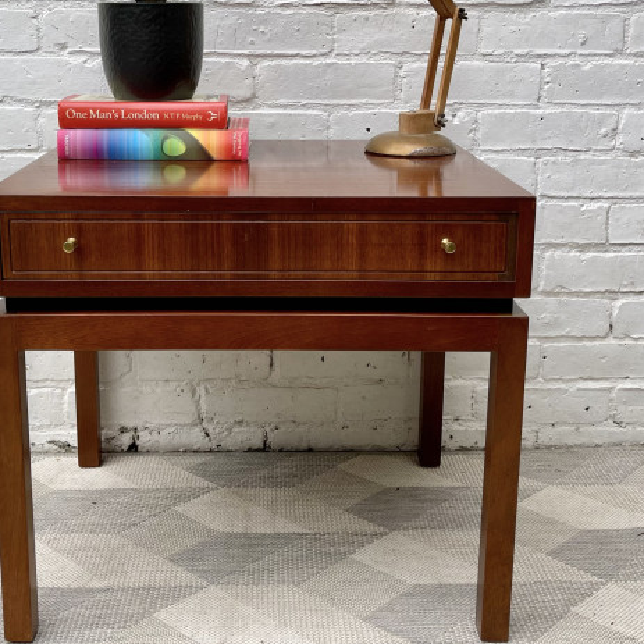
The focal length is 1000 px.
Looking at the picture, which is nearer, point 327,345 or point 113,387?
point 327,345

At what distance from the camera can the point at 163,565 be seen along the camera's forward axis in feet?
4.90

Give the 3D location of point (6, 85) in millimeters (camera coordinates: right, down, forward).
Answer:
(-556, -415, 1697)

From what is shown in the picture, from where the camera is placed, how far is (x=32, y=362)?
6.06 feet

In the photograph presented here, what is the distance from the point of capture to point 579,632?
1.37 metres

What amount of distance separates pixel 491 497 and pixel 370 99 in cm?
78

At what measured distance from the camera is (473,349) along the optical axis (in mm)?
1226

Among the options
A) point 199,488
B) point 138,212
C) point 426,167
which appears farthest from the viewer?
point 199,488

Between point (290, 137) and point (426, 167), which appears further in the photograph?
point (290, 137)

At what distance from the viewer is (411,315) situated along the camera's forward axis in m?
1.22

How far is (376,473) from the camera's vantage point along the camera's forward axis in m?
1.83

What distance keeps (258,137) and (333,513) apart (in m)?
0.66

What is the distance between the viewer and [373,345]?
1230 millimetres

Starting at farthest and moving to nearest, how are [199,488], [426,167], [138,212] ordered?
1. [199,488]
2. [426,167]
3. [138,212]

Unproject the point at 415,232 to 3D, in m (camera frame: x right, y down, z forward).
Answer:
(0.11, -0.11, 1.19)

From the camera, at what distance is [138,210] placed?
45.7 inches

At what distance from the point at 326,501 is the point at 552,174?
710mm

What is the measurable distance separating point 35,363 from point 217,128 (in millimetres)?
711

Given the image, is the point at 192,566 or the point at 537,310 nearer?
the point at 192,566

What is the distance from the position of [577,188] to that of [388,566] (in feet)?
2.54

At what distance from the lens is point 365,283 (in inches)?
47.7

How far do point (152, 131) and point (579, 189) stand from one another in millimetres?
851

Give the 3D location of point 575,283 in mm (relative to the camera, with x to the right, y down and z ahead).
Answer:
(467, -74, 1879)
